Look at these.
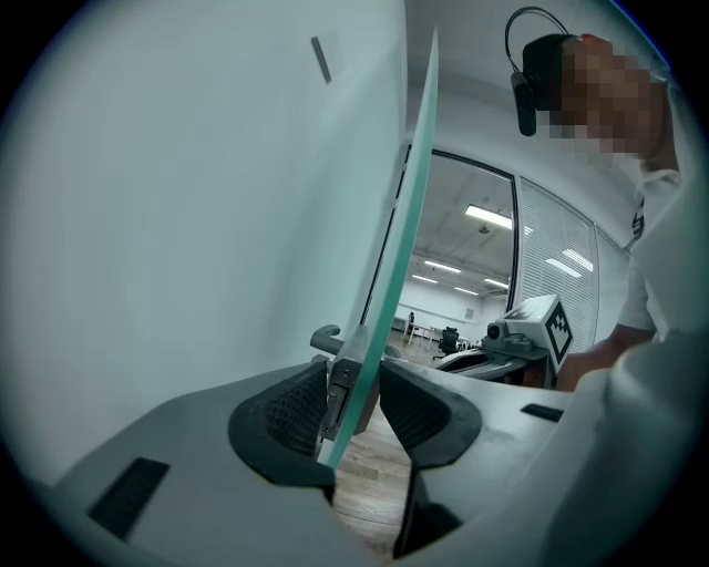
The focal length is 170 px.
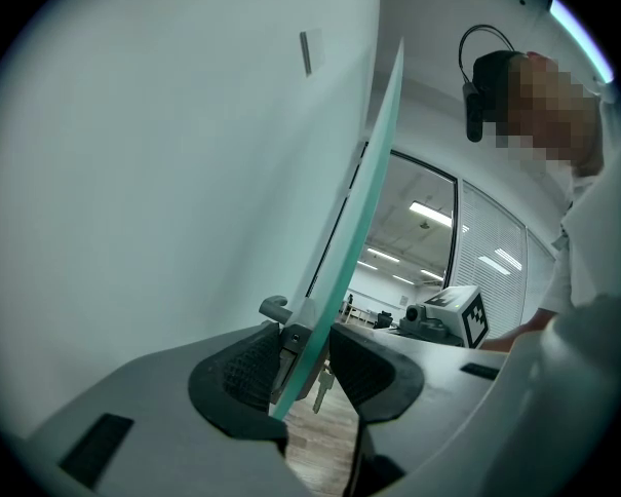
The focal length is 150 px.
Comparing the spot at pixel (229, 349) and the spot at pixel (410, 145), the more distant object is the spot at pixel (410, 145).
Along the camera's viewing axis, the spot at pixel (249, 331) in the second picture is 0.08 m out.
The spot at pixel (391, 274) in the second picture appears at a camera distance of 4.10 m.
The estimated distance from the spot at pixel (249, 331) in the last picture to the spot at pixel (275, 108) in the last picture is 0.27 m.
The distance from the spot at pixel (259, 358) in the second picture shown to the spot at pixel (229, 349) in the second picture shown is 0.02 m.
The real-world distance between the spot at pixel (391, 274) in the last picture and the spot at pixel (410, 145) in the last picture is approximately 3.74 m.
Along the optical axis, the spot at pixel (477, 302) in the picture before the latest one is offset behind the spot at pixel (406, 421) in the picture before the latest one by 3.79 m.
